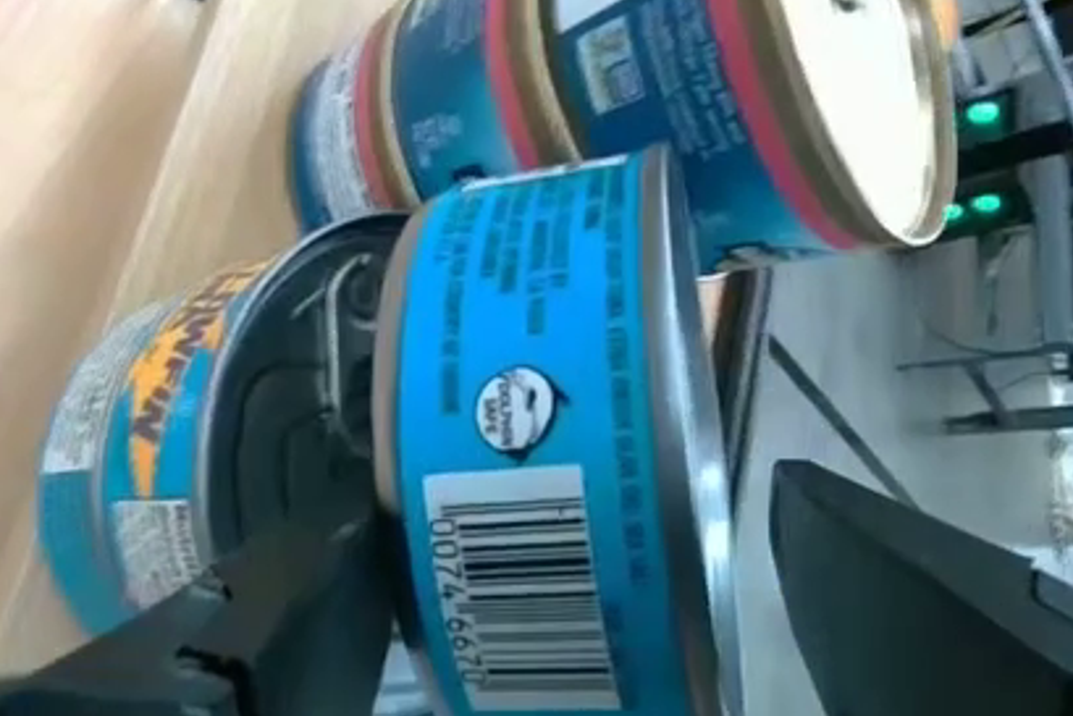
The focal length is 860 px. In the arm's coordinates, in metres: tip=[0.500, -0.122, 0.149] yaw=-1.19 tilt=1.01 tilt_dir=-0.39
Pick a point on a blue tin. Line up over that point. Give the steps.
Blue tin: at (549, 460)
Where the gripper would land: (81, 560)
Gap right in the image ≈ -0.019 m (as if seen from straight overhead; perspective puts the point's pixel right of the landing spot)
Gap up in the image ≈ 0.002 m
Image right, in the arm's axes = (cos(yaw), sin(yaw)) = (cos(-1.19), sin(-1.19)) = (0.372, -0.928)
Image up, in the arm's axes = (-sin(yaw), cos(yaw)) = (0.928, 0.372)
Move = gap right * image right + gap up * image up = -0.019 * (0.372, -0.928) + 0.002 * (0.928, 0.372) = (-0.005, 0.018) m
New position = tip + move = (0.500, -0.122) + (-0.005, 0.018) = (0.495, -0.104) m
Length of the move = sqrt((-0.005)^2 + 0.018^2) = 0.019 m
Lined up before moving (within 0.02 m)? 0.019 < 0.02, so yes
